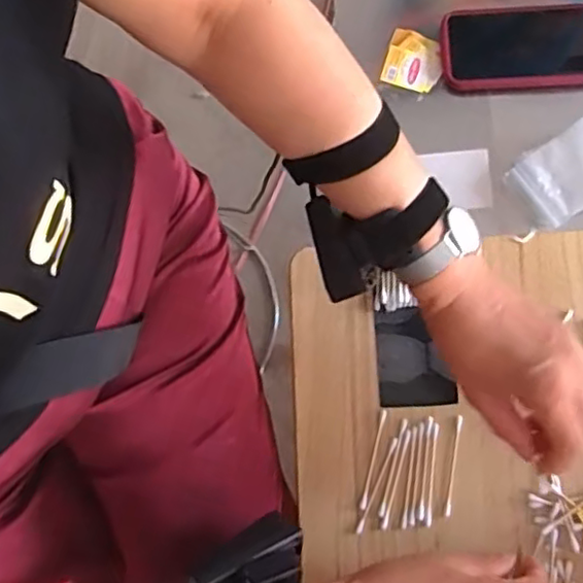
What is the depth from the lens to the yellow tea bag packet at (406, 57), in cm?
64.7
